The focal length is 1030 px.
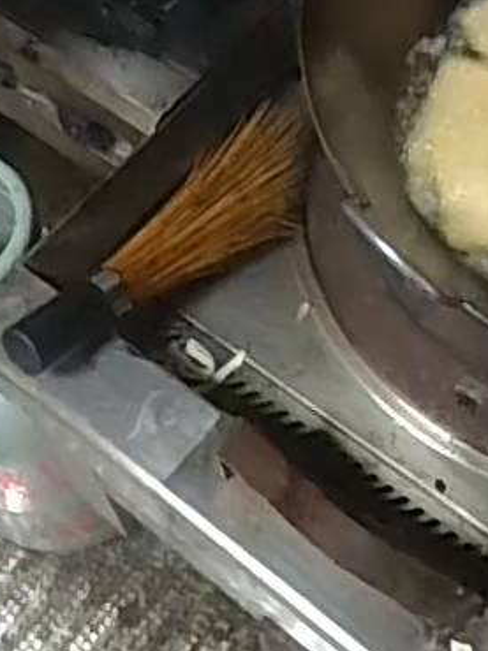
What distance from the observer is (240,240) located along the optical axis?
829 mm

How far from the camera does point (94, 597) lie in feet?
4.854

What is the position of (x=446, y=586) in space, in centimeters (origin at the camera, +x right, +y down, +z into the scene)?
(12.3, 15.9, 63.5)

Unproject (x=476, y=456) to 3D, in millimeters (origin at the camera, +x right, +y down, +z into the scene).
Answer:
(174, 98, 780)

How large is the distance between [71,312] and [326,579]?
294mm

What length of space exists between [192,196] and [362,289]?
0.504 feet

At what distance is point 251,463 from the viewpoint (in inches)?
27.07

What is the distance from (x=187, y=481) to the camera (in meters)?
0.717

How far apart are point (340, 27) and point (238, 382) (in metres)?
0.283

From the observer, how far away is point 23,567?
59.33 inches

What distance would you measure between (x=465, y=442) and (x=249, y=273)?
22.6cm

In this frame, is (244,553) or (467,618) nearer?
(467,618)

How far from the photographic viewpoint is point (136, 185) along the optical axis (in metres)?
0.861

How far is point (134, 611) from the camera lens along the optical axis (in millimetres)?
1466

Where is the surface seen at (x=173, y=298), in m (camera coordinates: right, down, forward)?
(-0.059, -0.023, 0.853)

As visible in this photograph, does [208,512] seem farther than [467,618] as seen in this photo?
Yes

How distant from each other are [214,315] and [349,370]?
4.77 inches

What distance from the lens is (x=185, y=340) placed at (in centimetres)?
83.5

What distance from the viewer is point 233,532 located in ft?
2.295

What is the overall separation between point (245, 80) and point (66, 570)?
879mm
